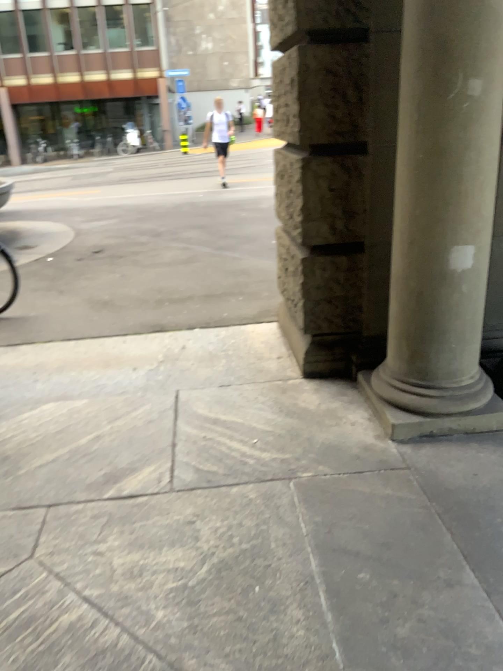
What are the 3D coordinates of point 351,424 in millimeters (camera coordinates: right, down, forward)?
(486, 466, 2723)

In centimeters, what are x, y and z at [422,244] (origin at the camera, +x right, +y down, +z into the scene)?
(75, -37, 246)

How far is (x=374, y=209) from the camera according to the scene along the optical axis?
2.96 m

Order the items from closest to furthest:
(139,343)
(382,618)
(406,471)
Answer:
(382,618) < (406,471) < (139,343)

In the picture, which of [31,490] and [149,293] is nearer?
[31,490]

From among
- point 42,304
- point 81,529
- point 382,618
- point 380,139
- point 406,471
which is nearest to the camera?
point 382,618

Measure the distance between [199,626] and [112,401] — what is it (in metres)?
1.60

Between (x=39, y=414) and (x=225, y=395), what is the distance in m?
1.00

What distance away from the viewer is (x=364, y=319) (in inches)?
125

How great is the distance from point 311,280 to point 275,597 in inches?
68.4

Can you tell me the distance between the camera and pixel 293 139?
294cm

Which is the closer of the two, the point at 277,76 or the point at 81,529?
the point at 81,529

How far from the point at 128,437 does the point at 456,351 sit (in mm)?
1593

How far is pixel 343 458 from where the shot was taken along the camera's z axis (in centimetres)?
247

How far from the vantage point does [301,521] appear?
83.2 inches

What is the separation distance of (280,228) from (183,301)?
1.65 m

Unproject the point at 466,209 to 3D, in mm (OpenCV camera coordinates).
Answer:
(891, -488, 2324)

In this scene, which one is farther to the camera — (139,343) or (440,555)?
(139,343)

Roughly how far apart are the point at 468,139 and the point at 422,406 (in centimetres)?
119

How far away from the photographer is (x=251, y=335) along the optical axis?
153 inches

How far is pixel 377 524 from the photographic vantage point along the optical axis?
2074 millimetres

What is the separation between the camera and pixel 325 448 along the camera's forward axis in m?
2.56

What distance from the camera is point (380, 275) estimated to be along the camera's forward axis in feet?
10.1
